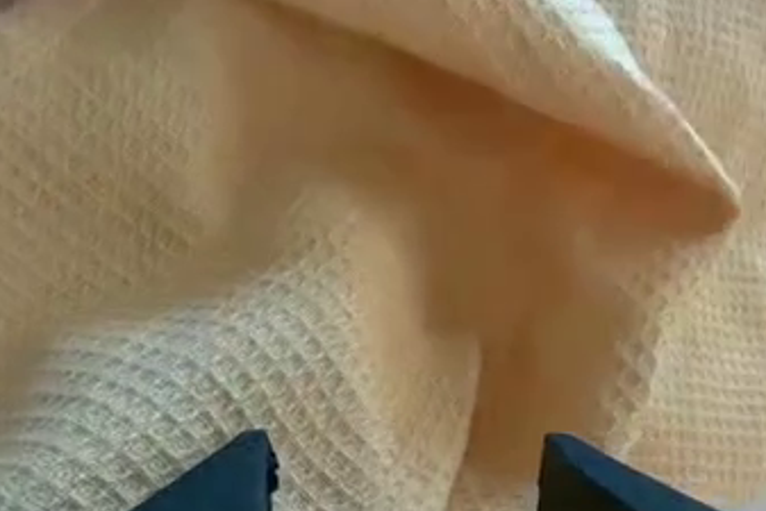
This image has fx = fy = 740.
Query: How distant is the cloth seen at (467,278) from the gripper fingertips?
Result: ~0.060 meters
